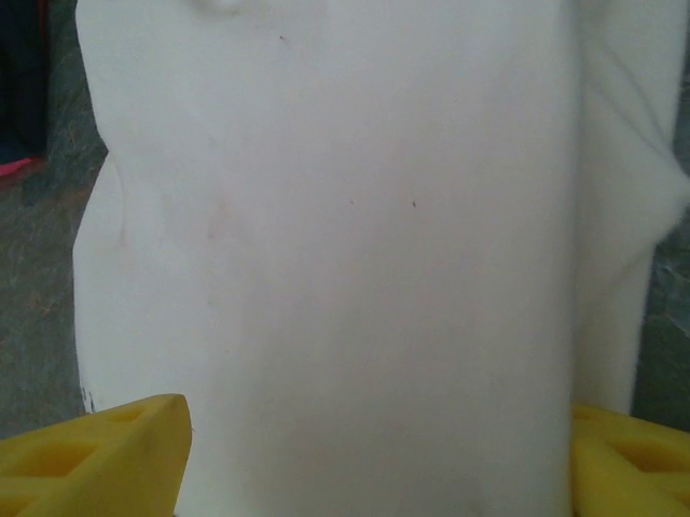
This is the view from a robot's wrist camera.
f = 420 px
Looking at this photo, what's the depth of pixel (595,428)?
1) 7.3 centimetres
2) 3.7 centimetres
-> 1)
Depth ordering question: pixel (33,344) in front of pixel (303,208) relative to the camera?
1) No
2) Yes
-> 1)
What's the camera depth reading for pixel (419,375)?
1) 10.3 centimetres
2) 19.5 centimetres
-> 1)
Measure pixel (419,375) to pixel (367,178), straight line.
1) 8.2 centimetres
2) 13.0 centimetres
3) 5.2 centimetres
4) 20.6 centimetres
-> 3)
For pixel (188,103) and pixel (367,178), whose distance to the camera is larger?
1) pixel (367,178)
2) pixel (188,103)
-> 2)
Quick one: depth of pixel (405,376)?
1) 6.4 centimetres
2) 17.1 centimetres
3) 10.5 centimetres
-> 3)
